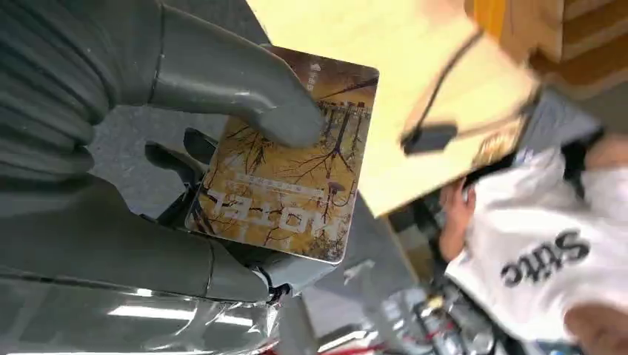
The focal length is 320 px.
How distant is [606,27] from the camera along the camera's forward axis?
226 millimetres

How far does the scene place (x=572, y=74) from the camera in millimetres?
247

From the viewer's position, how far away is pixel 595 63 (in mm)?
246

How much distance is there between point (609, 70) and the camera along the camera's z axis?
24.2 cm

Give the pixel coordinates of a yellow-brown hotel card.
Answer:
(292,163)
